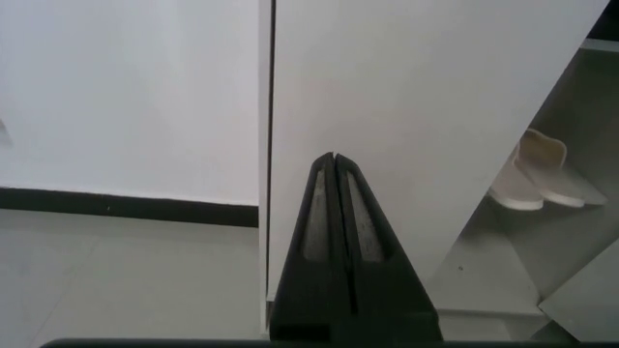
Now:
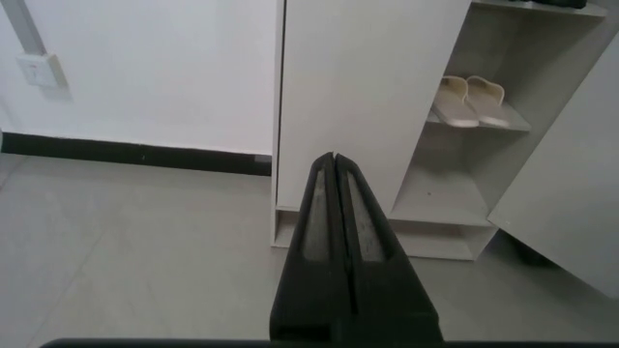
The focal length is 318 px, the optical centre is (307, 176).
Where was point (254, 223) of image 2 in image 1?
[240, 297]
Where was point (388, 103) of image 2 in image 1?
[422, 191]
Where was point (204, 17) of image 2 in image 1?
[170, 47]
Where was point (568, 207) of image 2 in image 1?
out of view
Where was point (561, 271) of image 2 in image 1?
out of view
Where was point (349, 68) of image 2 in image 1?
[367, 148]
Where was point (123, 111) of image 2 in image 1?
[77, 157]
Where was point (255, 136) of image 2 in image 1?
[240, 185]
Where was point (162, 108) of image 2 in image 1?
[125, 154]
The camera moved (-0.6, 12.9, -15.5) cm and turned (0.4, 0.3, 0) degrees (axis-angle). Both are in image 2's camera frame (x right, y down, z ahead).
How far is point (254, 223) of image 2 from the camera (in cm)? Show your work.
Match in image 1: (240, 297)
Lens distortion: small
Corrected for the turn = (240, 297) rotated by (-0.4, -0.3, 0) degrees = (238, 300)
Parallax in y = 300 - 223 = 77 px
Pixels from centre = 300 - 176 = 124 px
Depth = (focal length * move down - pixels from centre * move ahead) / parallax = (318 * 12.9 - 124 * (-15.5)) / 77 = (4102.2 - (-1922)) / 77 = 6024.2 / 77 = 78.2 cm
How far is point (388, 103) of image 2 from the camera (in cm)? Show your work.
Match in image 1: (422, 191)
Lens distortion: small
Corrected for the turn = (422, 191) rotated by (-0.4, -0.3, 0) degrees = (420, 193)
Parallax in y = 193 - 103 = 90 px
Pixels from centre = 193 - 176 = 17 px
Depth = (focal length * move down - pixels from centre * move ahead) / parallax = (318 * 12.9 - 17 * (-15.5)) / 90 = (4102.2 - (-263.5)) / 90 = 4365.7 / 90 = 48.5 cm
